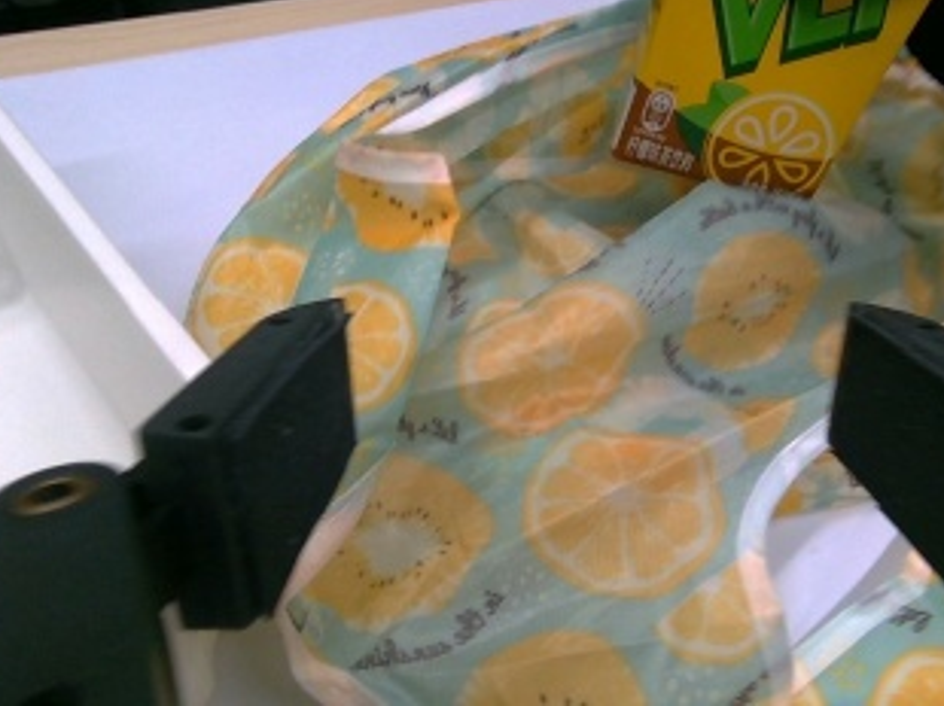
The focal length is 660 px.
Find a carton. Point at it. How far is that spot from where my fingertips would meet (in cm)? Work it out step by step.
Where the fingertips would meet: pixel (610, 352), depth ~ 11.2 cm
Carton: pixel (765, 80), depth ~ 18.5 cm
Forward = object depth - fingertip depth = 18.5 - 11.2 = 7.3 cm
Right of the fingertips ~ 5.0 cm
Down from the fingertips ~ -7.5 cm
Distance = sqrt(forward**2 + right**2 + down**2) = sqrt(7.3**2 + 5.0**2 + (-7.5)**2) = 11.6 cm
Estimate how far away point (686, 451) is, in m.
0.170
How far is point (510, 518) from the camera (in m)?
0.160
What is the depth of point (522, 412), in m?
0.182
